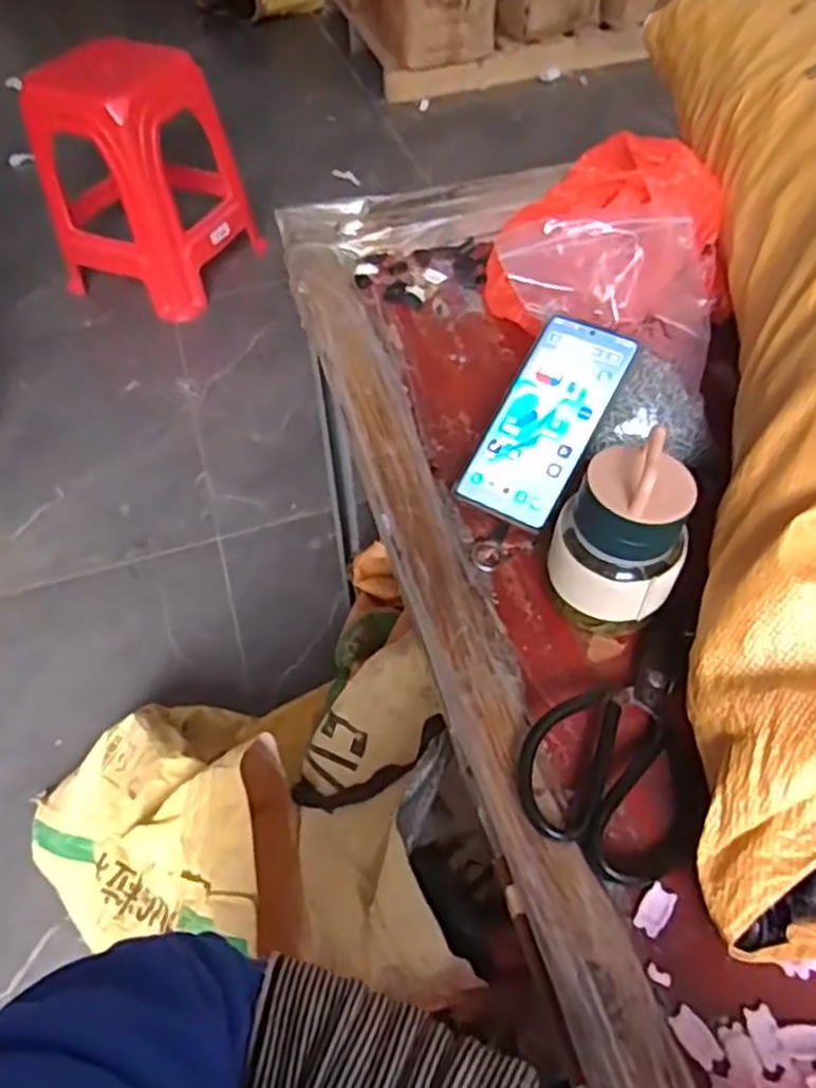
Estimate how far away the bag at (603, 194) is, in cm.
64.7
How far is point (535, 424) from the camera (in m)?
0.55
